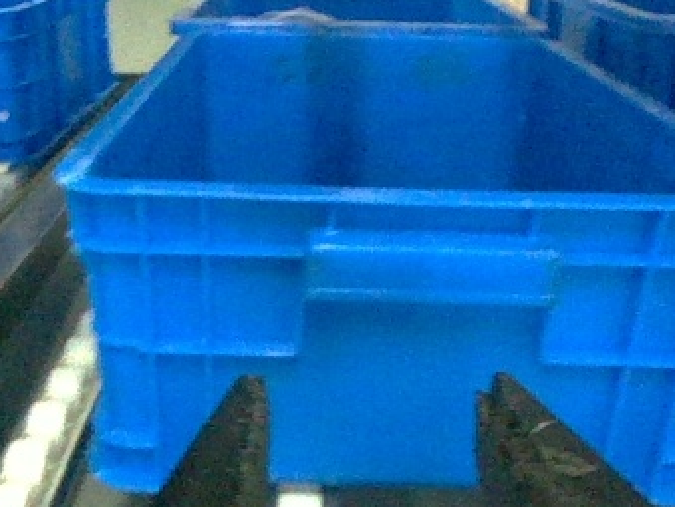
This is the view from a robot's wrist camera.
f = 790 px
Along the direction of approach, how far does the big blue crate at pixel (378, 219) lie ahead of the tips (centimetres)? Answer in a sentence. Ignoring sideways offset, the big blue crate at pixel (378, 219) is ahead of the fingertips along the gripper's pointing direction by 20.6 cm.
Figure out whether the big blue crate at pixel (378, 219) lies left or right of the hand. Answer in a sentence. With respect to the fingers, the big blue crate at pixel (378, 219) is located on the right.
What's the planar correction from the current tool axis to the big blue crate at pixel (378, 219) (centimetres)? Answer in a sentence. Aligning the claw with the big blue crate at pixel (378, 219) in gripper coordinates takes 2.1 cm to the right and 8.7 cm down.
